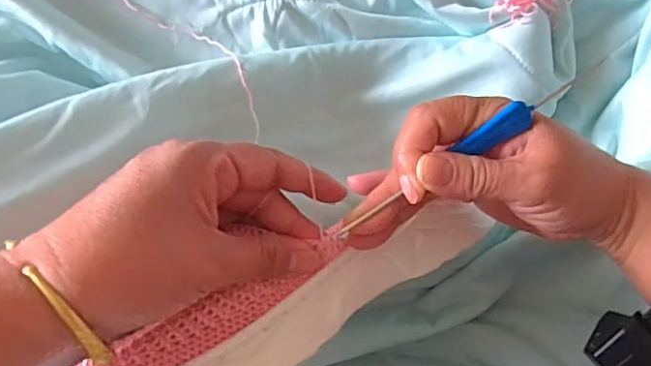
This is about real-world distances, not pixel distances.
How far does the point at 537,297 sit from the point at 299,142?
0.650ft

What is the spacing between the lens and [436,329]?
1.240 ft

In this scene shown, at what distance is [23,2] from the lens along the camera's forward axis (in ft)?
1.212

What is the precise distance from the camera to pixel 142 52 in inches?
15.35

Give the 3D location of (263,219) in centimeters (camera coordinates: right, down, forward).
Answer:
(-2.8, 1.7, 27.5)

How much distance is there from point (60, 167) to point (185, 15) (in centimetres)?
13.9

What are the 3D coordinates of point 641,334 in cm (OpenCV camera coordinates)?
(16.3, 7.8, 26.2)

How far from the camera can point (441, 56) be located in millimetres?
375

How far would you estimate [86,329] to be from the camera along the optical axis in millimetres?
221

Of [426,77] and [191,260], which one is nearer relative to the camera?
[191,260]

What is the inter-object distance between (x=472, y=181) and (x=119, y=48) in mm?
261

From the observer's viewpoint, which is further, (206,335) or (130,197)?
(206,335)

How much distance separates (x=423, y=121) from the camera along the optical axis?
0.799 feet

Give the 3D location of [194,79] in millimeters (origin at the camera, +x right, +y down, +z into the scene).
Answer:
(-77, -63, 349)

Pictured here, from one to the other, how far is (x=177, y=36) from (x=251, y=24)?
0.051m

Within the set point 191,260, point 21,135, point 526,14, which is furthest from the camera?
point 526,14

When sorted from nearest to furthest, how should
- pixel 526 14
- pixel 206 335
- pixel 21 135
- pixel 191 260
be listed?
pixel 191 260, pixel 206 335, pixel 21 135, pixel 526 14

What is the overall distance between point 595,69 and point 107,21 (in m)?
0.344

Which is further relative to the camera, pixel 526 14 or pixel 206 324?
pixel 526 14

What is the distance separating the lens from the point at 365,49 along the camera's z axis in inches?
15.02

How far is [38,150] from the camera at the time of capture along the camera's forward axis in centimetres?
30.9

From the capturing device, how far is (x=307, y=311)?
268 millimetres

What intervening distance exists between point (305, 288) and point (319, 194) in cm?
4.7
